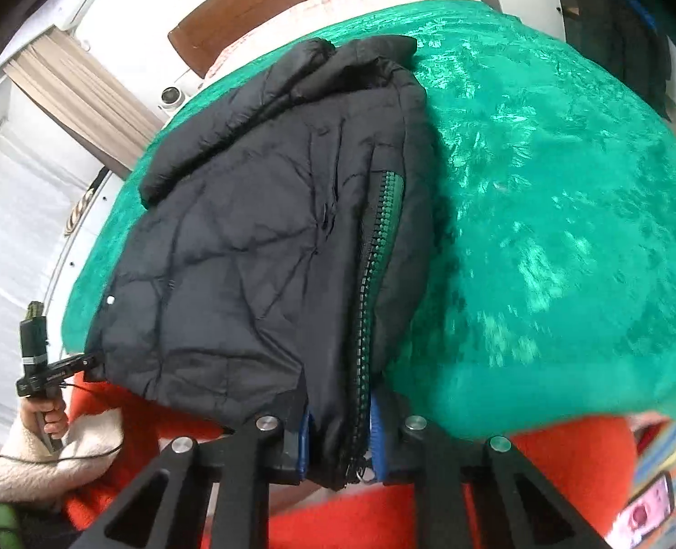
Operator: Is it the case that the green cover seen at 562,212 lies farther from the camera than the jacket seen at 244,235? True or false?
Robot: False.
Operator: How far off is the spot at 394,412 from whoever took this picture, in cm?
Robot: 8.1 centimetres.
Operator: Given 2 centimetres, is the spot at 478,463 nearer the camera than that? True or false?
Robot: False.
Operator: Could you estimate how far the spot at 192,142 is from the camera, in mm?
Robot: 337 millimetres.
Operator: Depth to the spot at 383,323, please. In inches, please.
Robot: 4.2 inches.
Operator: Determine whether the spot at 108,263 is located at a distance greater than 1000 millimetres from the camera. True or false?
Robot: False.
